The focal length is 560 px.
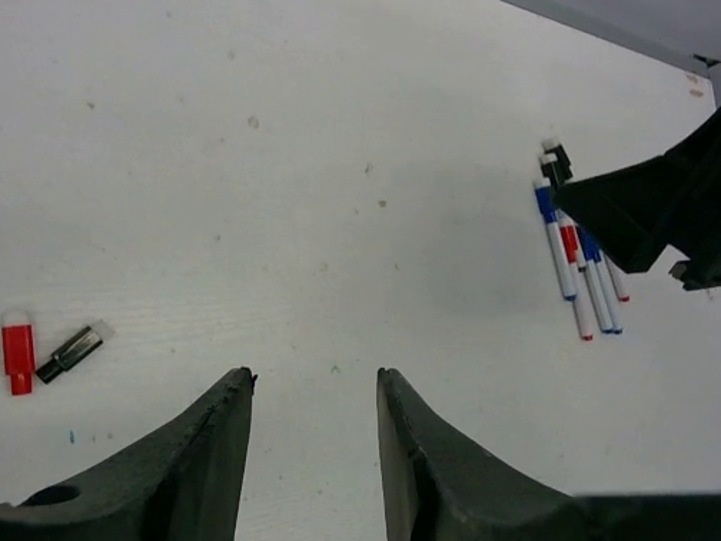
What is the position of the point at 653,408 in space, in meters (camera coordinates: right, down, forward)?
(0.288, 0.136, 0.547)

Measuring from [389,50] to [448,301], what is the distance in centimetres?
20.0

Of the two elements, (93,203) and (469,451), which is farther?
(93,203)

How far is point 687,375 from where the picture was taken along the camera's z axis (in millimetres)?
588

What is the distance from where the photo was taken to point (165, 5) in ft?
1.13

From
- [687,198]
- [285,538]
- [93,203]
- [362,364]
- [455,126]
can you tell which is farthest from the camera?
[455,126]

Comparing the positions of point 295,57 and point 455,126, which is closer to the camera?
point 295,57

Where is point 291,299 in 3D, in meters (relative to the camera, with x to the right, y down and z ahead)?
(-0.045, 0.019, 0.358)

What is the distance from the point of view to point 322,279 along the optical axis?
373mm

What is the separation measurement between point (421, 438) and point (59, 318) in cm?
25.4

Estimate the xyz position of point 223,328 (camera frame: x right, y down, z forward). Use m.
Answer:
(-0.082, 0.035, 0.332)

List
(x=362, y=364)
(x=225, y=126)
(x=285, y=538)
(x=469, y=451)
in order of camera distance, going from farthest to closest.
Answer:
(x=362, y=364) > (x=225, y=126) > (x=285, y=538) > (x=469, y=451)

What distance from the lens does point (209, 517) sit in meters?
0.10

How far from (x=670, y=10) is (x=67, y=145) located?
0.64 m

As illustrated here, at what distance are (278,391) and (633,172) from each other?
0.24 meters

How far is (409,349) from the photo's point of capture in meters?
0.40

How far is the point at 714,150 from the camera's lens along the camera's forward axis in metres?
0.27

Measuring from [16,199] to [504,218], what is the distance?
356mm

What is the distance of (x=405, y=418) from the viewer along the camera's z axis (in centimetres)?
10.5

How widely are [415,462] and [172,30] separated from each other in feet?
1.11

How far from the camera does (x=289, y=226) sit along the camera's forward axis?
0.37m

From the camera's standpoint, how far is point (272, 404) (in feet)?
1.11

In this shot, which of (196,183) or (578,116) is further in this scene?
(578,116)
